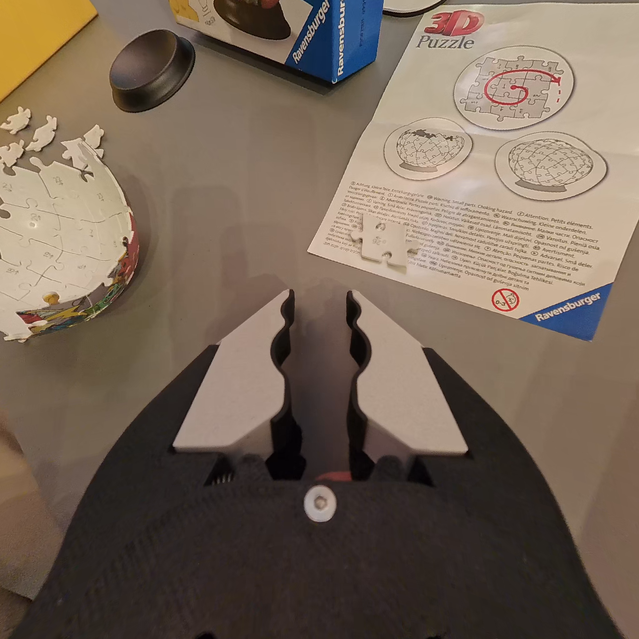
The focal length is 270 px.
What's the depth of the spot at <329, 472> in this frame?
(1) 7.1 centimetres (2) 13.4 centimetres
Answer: 2
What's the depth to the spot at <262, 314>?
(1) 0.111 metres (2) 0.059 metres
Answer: 1
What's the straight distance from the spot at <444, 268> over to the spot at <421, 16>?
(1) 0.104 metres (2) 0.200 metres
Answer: 2
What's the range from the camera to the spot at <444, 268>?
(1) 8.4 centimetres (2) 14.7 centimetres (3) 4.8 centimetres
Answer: 2
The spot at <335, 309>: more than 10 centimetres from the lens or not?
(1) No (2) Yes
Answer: 2
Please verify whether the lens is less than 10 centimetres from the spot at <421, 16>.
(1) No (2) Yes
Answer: 1
